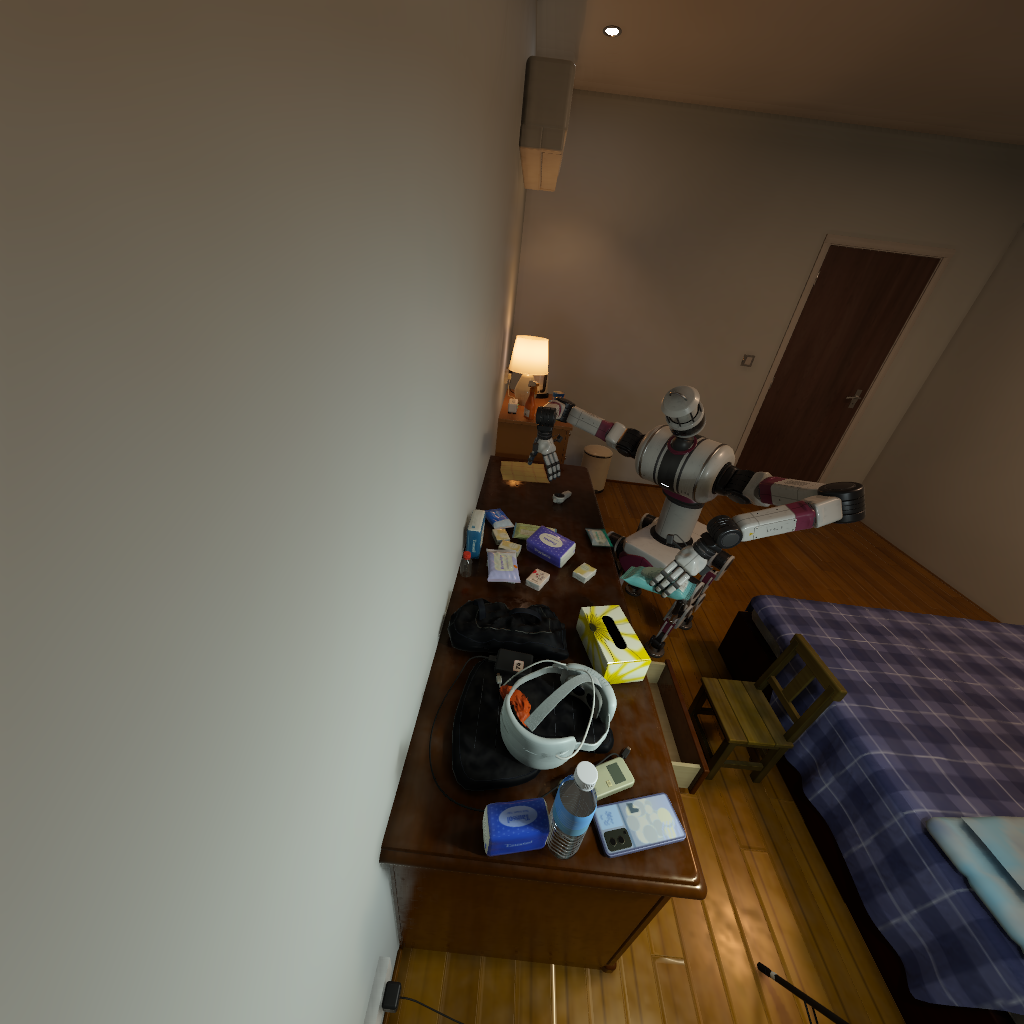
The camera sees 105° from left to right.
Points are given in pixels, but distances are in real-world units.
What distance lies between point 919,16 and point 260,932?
3.18 m

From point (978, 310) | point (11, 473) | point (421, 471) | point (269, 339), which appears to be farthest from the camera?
point (978, 310)

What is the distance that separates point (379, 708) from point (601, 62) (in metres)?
3.20

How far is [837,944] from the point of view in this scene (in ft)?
3.62

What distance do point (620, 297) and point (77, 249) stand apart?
11.026ft

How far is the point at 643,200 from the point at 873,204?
1524mm

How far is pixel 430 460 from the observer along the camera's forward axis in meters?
0.69

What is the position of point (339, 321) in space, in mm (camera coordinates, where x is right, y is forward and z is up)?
(-136, 306, 150)

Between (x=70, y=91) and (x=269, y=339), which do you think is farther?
(x=269, y=339)

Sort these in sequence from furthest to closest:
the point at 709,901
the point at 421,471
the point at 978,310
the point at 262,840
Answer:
1. the point at 978,310
2. the point at 709,901
3. the point at 421,471
4. the point at 262,840

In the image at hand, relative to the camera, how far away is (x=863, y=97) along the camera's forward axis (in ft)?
6.99

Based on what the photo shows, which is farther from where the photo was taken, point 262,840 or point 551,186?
point 551,186

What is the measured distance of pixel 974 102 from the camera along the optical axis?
2.05 metres

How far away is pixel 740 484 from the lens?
4.432ft

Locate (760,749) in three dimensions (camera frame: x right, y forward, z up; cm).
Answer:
(92.4, 144.4, -88.3)

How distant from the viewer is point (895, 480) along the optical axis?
326.7 cm

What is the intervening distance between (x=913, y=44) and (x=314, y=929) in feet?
11.20

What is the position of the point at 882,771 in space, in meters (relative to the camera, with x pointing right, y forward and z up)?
(1.073, 1.125, -0.752)

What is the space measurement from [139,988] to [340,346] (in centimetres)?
38.8

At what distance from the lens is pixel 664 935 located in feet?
3.54

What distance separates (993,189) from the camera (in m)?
2.53

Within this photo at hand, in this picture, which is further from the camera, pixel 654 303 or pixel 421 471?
pixel 654 303

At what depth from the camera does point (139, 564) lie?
162 mm
